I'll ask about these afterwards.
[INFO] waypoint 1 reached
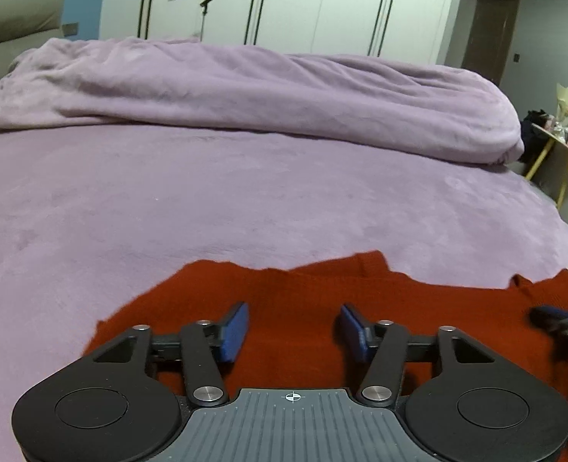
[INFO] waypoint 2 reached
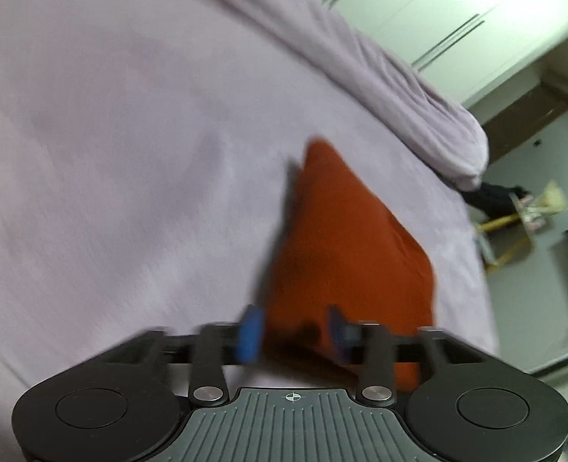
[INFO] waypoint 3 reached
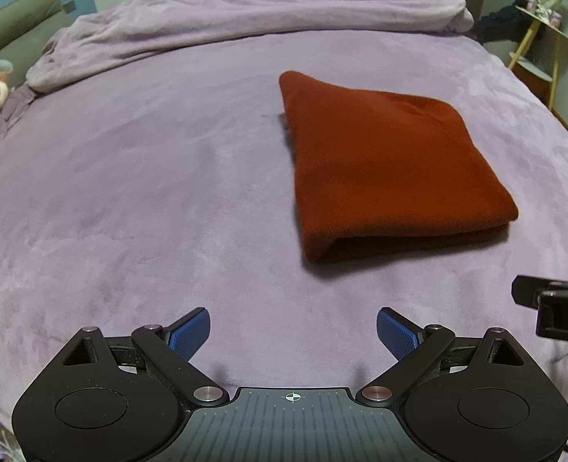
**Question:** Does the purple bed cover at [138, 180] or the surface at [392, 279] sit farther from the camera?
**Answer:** The purple bed cover at [138, 180], by depth.

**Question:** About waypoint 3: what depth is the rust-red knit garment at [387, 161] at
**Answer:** The rust-red knit garment at [387, 161] sits about 23.9 cm away.

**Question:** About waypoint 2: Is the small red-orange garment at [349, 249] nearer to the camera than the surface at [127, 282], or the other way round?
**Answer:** The surface at [127, 282] is closest.

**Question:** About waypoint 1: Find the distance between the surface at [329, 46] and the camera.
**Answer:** 156.5 cm or so.

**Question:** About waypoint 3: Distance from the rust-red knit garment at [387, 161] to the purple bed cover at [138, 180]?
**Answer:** About 28.8 cm, straight-line.

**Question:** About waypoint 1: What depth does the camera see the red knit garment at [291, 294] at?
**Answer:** The depth is 15.1 cm.

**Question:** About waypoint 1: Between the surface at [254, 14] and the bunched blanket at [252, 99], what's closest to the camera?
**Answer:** It's the bunched blanket at [252, 99].

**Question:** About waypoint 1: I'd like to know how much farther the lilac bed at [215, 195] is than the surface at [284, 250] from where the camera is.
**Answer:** The lilac bed at [215, 195] is farther by 5.0 cm.

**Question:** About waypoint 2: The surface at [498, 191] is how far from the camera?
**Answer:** Roughly 202.0 cm.

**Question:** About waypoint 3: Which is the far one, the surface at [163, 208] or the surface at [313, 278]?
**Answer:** The surface at [163, 208] is the more distant one.

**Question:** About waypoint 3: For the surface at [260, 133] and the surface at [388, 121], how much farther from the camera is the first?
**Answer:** 8.4 cm, approximately.

